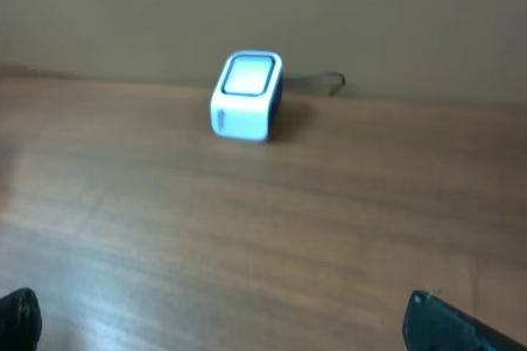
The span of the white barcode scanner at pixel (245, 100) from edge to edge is 9.7cm.
